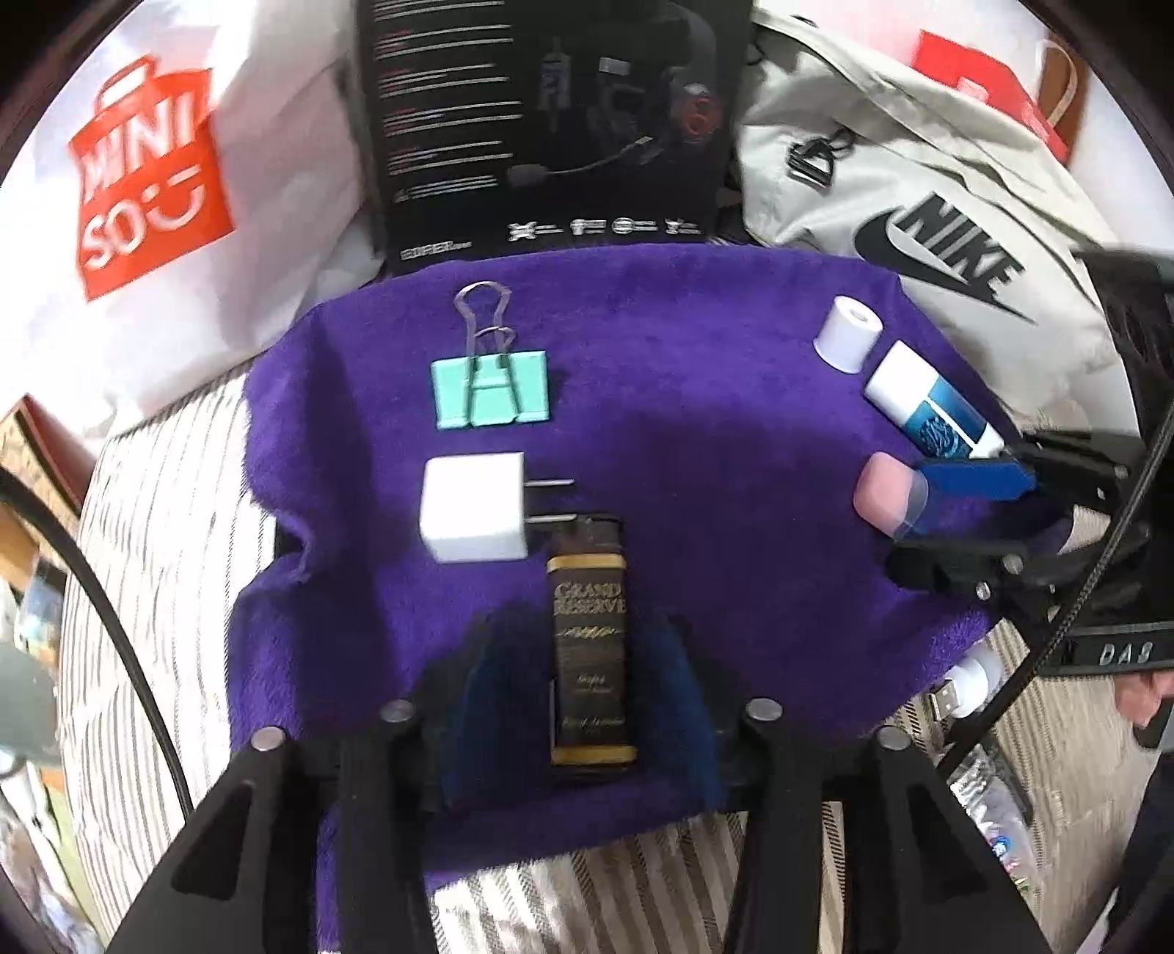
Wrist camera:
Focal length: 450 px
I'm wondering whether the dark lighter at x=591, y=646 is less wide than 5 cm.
yes
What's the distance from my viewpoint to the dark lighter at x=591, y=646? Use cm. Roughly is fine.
roughly 12 cm
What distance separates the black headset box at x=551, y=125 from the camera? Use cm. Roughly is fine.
roughly 17 cm
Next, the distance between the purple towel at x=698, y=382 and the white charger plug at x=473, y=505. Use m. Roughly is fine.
roughly 0.12 m
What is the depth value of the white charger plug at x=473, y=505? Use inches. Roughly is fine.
roughly 5 in
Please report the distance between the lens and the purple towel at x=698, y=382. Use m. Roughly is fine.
roughly 0.19 m
